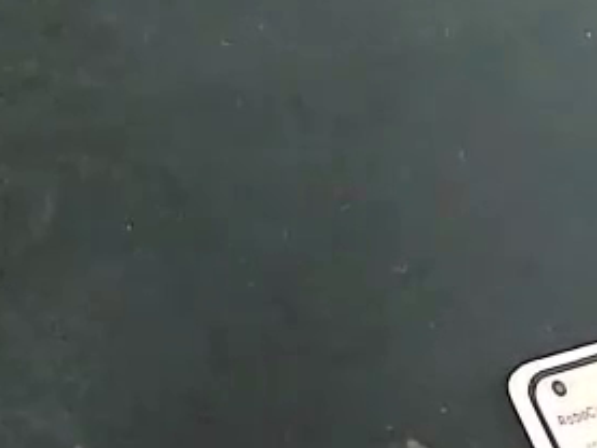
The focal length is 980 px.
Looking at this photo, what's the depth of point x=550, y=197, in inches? Somewhere near 14 in.
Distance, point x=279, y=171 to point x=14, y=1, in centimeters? Best guess: 9 cm.
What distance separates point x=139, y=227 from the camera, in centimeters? Somewhere near 27 cm.
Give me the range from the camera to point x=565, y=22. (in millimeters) Estimated at 386 mm.
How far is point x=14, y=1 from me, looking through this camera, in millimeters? I'd say 282 mm.
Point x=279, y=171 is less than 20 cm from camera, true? nope
